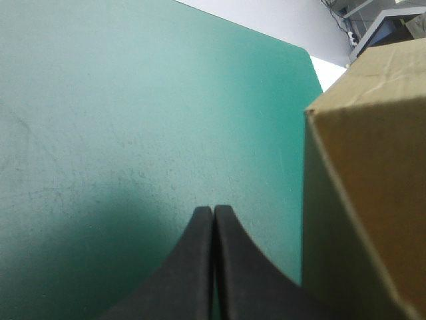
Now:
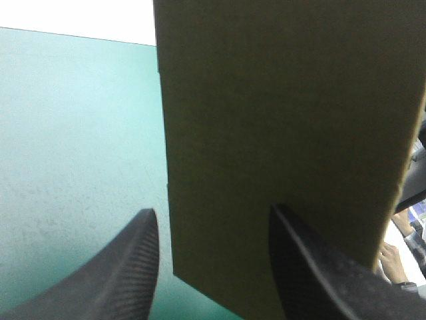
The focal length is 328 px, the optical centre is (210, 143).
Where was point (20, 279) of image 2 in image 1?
[112, 219]
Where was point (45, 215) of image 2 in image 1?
[138, 166]
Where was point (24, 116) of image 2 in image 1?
[132, 71]
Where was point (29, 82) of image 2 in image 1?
[140, 39]
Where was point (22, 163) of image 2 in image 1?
[125, 114]
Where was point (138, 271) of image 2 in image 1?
on the gripper
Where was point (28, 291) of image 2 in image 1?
[116, 231]
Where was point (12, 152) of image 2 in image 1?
[119, 102]
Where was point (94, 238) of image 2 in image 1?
[173, 199]
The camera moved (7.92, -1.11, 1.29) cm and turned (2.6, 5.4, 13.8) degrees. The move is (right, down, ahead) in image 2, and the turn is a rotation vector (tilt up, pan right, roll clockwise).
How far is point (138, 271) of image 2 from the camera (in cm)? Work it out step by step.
In image 1: it moves with the camera, so can't triangulate
Depth ~ 9.2 cm
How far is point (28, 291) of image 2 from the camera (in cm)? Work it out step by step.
In image 1: (116, 231)
Lens distortion: small
With the camera's turn undone = (116, 231) rotated by (-2.6, -5.4, -13.8) degrees = (107, 275)
Shift in x = 107 - 28 = 79 px
Pixels from centre = 107 - 210 = -103 px
Depth = (focal length * move right - pixels from centre * move ahead) / shift = (328 * 7.92 - (-103) * 1.29) / 79 = (2597.76 - (-132.87)) / 79 = 2730.63 / 79 = 34.6 cm
